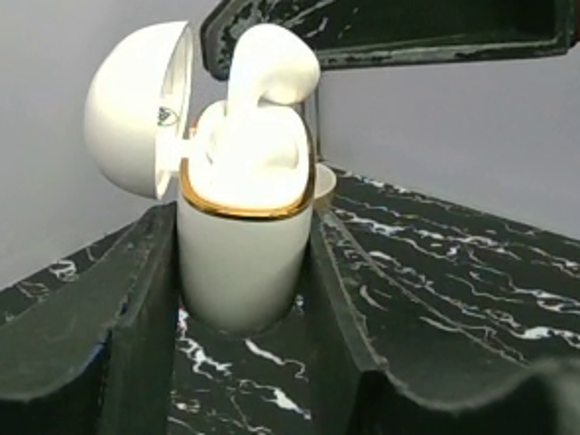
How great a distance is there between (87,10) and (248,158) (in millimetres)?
732

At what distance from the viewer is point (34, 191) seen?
813 millimetres

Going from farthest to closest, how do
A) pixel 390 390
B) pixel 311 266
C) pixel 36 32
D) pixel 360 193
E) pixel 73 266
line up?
1. pixel 360 193
2. pixel 73 266
3. pixel 36 32
4. pixel 311 266
5. pixel 390 390

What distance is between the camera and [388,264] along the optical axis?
0.828 meters

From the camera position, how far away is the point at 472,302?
76.6 cm

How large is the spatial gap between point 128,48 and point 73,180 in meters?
0.754

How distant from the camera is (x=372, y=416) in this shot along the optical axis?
0.067 meters

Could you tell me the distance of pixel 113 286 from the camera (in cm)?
10.1

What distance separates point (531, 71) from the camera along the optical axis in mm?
873

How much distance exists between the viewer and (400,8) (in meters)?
0.177

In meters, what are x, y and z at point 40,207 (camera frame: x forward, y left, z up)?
(0.824, 0.272, 0.011)

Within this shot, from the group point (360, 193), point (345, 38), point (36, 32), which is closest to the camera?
point (345, 38)

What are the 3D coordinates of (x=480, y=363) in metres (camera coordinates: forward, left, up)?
(0.079, -0.019, -0.014)

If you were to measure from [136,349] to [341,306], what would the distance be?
0.026m

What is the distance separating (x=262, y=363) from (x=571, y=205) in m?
0.424

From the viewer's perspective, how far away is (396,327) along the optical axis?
0.297ft

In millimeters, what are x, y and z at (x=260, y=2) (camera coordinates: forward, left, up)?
(170, 7, 49)

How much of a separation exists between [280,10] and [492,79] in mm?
784

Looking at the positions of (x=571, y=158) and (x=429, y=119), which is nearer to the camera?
(x=571, y=158)

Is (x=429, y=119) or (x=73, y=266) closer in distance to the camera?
(x=73, y=266)

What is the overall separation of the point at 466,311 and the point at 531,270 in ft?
0.337

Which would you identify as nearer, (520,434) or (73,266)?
(520,434)

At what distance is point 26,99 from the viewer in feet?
2.516
